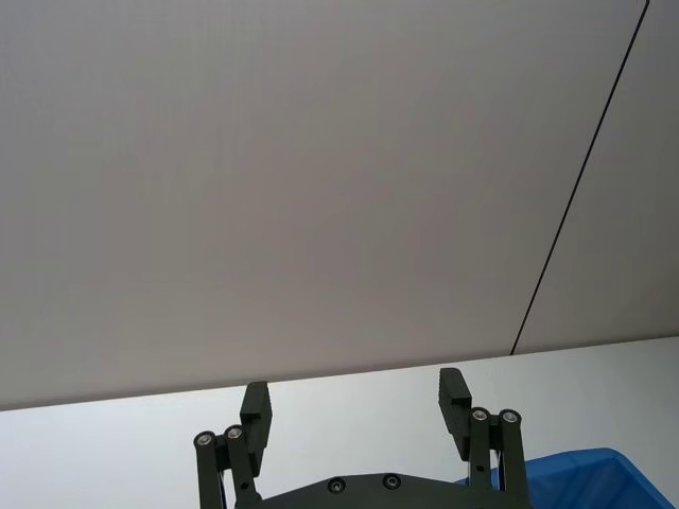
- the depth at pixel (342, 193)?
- That's 0.407 m.
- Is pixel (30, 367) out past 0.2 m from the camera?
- yes
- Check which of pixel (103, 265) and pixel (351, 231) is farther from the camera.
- Pixel (351, 231) is deeper.
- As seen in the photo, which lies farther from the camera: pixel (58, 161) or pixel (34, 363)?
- Pixel (34, 363), by depth.
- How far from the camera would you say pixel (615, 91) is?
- Its depth is about 0.448 m.
